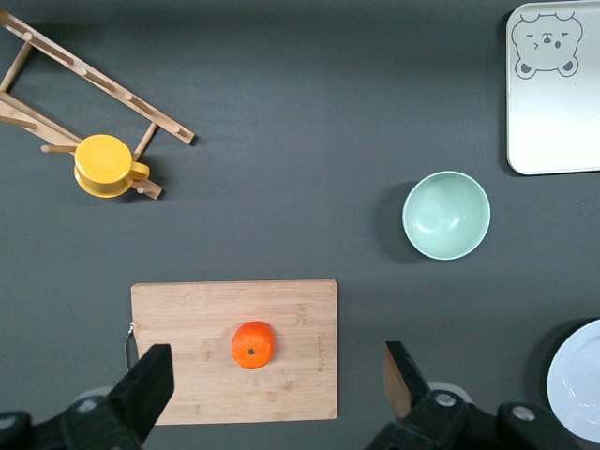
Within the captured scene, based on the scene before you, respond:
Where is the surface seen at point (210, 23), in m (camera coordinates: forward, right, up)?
(0.559, -0.143, 0.318)

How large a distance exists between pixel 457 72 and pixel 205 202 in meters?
0.46

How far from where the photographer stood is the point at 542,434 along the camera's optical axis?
89 millimetres

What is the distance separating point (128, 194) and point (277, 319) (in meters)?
0.31

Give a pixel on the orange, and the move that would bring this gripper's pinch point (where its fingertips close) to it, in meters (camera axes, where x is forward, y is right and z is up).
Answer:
(254, 344), offset (0.371, -0.061, -0.108)

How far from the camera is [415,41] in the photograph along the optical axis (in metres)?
0.57

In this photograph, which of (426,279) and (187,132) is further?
(426,279)

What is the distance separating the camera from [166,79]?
1.847ft

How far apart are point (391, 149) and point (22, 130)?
58.1cm

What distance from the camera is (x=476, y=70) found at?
0.58 metres

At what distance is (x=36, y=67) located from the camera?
553 millimetres

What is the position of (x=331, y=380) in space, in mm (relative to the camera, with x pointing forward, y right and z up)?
(603, 47, -252)

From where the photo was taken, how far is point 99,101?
0.56 metres

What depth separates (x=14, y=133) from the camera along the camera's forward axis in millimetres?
560

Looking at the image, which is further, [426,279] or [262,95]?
[426,279]

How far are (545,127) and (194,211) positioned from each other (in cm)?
58.8

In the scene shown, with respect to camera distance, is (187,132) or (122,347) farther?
(122,347)

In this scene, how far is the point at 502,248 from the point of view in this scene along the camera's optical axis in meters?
0.61
